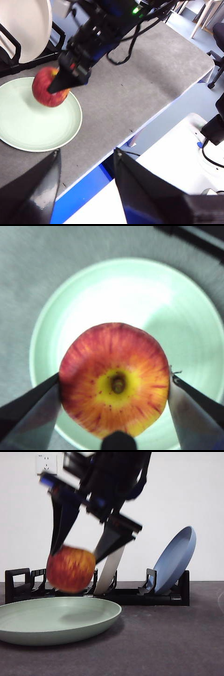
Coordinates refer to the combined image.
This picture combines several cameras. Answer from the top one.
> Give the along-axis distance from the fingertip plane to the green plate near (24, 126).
0.294 m
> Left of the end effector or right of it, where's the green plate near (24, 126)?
Left
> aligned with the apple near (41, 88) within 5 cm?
No
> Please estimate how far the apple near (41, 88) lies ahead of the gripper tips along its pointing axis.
0.292 m
